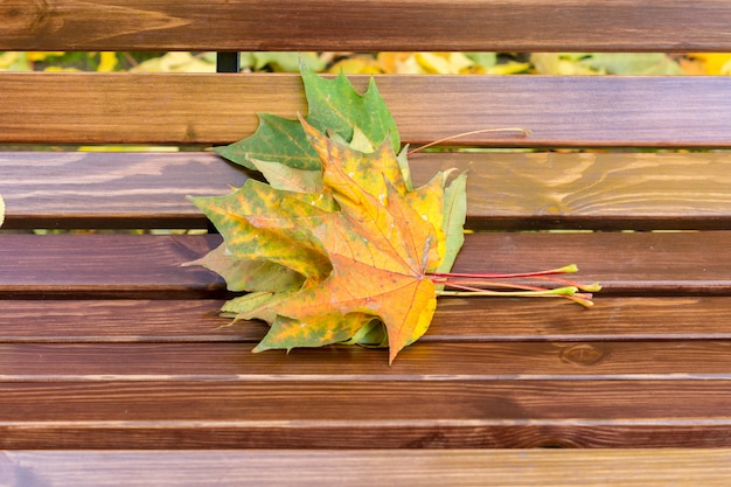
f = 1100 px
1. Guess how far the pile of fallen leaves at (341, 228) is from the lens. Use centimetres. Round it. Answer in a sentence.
The camera sees the pile of fallen leaves at (341, 228) at a depth of 68 cm.
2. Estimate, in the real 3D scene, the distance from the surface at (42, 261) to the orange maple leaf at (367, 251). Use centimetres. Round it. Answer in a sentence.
A string stretched from the surface at (42, 261) to the orange maple leaf at (367, 251) would measure 26 cm.
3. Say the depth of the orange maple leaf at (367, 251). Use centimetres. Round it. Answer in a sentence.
From the lens, the orange maple leaf at (367, 251) is about 68 cm away.
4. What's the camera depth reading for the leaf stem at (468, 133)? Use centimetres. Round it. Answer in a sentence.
The leaf stem at (468, 133) is at a depth of 81 cm.
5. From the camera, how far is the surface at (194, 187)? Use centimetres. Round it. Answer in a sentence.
Along the camera's viewing axis, the surface at (194, 187) is 82 cm out.
